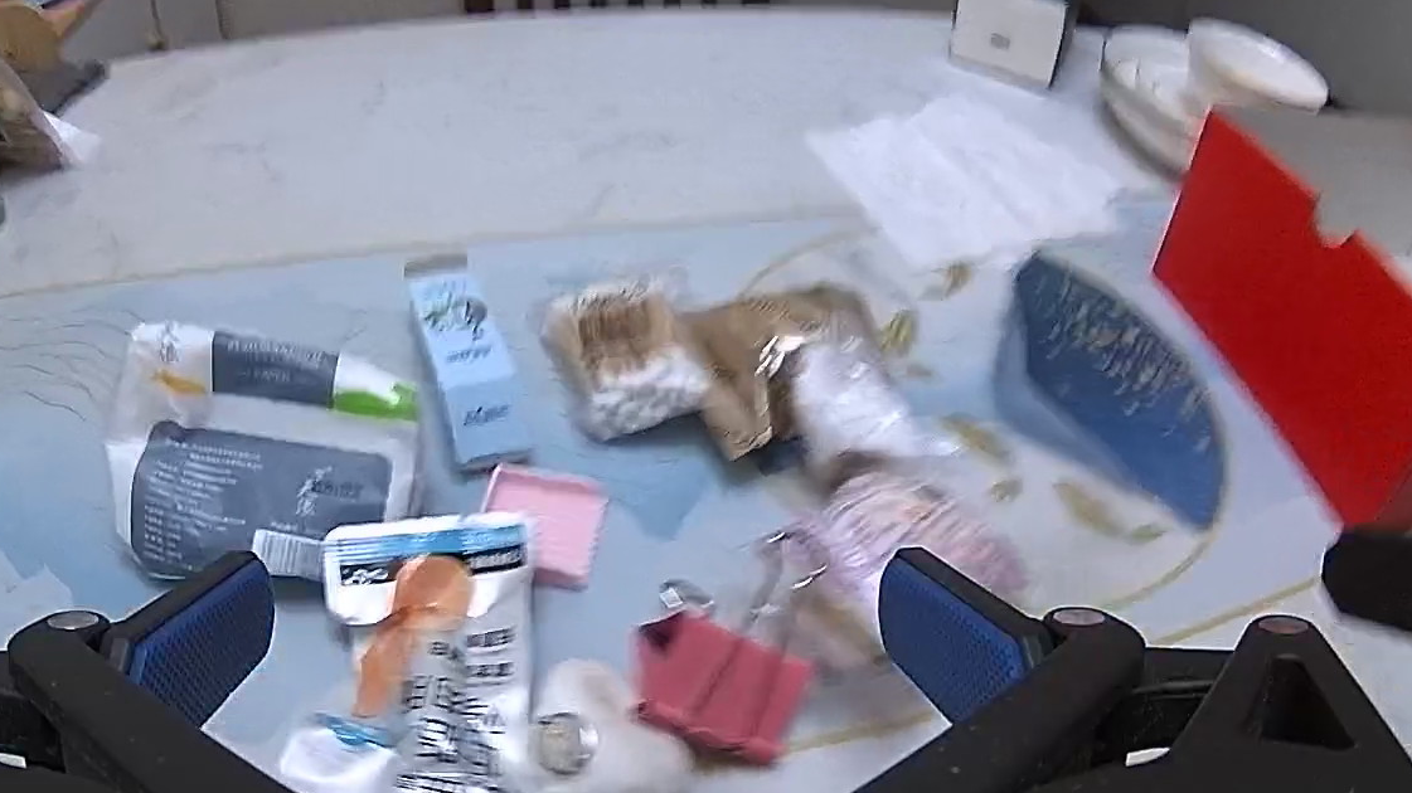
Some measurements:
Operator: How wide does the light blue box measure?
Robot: about 0.030 metres
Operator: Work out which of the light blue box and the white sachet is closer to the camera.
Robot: the white sachet
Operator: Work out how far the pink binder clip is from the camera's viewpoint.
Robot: about 0.261 metres
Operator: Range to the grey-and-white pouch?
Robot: about 0.319 metres
